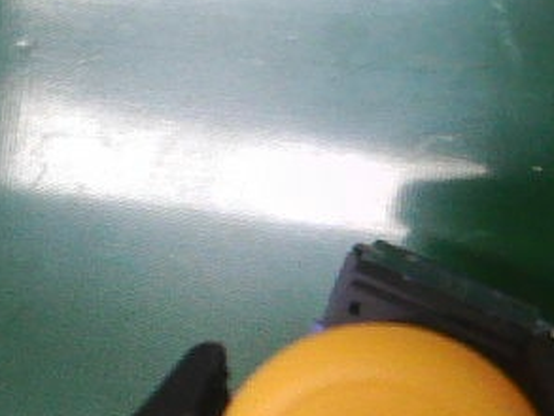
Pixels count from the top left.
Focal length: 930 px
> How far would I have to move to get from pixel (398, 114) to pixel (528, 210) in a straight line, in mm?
Estimated: 36 millimeters.
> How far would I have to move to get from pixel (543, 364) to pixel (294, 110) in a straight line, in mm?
Estimated: 118 millimeters.
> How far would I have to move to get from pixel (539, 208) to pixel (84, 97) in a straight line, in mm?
Estimated: 108 millimeters.
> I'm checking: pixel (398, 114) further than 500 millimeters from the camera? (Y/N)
N.
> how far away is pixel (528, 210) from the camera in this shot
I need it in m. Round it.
The depth is 0.20 meters.
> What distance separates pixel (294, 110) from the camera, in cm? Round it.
It's roughly 21 centimeters from the lens.
